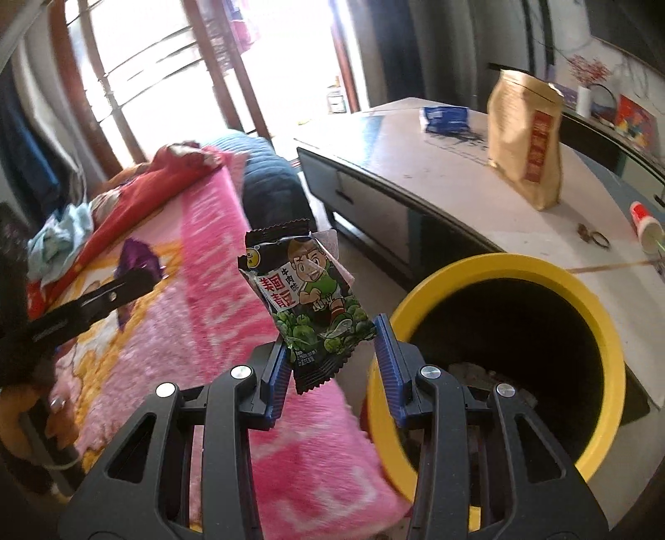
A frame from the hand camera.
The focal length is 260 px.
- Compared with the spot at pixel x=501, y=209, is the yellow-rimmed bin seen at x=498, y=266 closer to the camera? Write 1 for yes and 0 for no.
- 1
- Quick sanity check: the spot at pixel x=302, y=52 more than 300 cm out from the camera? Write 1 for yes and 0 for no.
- 0
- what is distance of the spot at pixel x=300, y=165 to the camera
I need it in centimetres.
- 98.6 cm
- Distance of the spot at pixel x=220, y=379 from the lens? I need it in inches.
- 2.8 in
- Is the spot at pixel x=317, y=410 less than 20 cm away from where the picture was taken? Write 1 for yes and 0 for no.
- 1
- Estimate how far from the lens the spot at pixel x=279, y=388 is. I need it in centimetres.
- 8.1 cm
